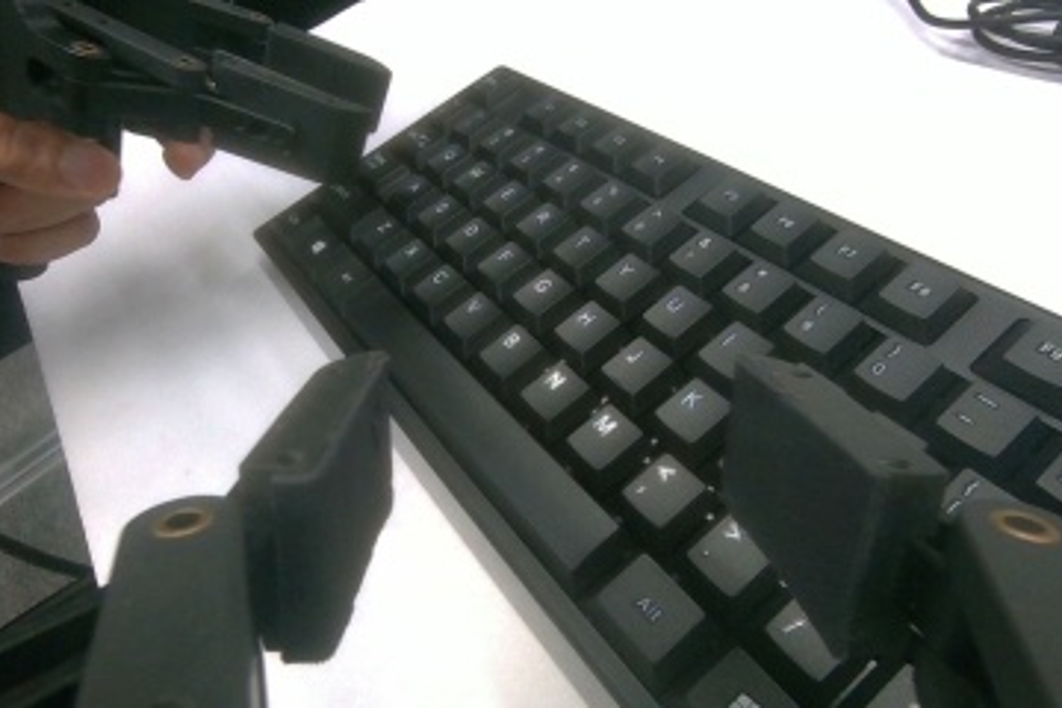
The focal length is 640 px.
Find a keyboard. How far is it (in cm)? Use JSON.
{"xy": [564, 266], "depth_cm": 18.9}
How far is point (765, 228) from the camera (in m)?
0.175
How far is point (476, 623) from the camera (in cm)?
15.2
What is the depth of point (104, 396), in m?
0.235
